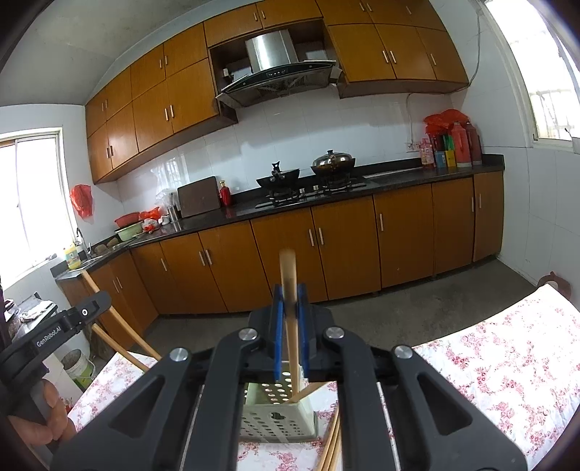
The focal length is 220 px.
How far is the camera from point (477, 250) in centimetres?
125.2

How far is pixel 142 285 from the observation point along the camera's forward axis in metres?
1.621

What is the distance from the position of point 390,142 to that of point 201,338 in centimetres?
218.4

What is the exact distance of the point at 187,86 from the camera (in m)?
1.283

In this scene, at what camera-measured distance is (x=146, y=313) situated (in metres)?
1.580

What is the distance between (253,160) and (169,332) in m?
1.630

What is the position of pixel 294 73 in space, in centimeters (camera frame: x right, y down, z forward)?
(3.6, -107.1, 118.2)

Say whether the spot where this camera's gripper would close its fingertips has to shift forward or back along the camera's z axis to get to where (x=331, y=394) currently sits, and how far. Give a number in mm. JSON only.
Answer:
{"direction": "forward", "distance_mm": 165}

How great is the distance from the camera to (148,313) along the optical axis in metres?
1.594

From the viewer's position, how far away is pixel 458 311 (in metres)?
1.022

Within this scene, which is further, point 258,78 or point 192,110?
point 192,110

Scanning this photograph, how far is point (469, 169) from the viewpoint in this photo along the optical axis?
1.160 metres

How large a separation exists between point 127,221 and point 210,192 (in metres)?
0.924

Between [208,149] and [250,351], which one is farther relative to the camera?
[208,149]

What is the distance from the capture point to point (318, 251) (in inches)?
54.41

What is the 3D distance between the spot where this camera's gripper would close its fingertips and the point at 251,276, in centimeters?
139.9

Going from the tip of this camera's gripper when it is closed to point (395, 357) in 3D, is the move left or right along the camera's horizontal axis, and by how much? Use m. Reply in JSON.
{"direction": "right", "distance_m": 0.035}

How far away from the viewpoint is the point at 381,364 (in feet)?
0.214

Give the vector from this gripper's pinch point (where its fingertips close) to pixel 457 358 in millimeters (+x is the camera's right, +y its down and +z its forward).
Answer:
(297, 180, 135)

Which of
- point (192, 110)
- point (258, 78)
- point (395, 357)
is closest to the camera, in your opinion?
point (395, 357)

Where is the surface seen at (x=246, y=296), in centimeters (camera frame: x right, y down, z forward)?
(-30.7, 42.9, 154.3)

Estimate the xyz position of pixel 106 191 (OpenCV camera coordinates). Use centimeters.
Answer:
(-203.7, -49.9, 183.5)

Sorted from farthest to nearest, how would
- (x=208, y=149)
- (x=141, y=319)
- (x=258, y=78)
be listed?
(x=208, y=149) → (x=141, y=319) → (x=258, y=78)

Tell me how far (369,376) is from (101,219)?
8.631 ft

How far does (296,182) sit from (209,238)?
72.9cm

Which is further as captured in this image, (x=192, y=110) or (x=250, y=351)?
(x=192, y=110)

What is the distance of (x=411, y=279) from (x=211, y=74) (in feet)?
6.852
